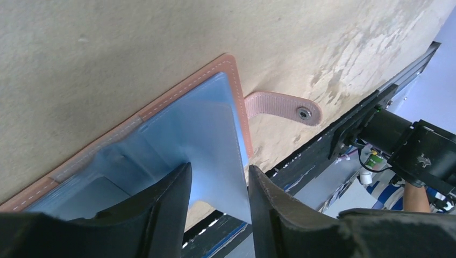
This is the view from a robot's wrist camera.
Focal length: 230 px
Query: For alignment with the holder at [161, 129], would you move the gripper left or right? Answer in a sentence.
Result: With respect to the fingers, the holder at [161, 129] is located on the left.
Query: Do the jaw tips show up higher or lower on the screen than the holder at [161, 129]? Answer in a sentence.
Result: In the frame, the jaw tips appear lower than the holder at [161, 129].
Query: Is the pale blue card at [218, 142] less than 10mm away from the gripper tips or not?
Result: No
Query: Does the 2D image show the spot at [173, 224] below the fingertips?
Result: Yes.
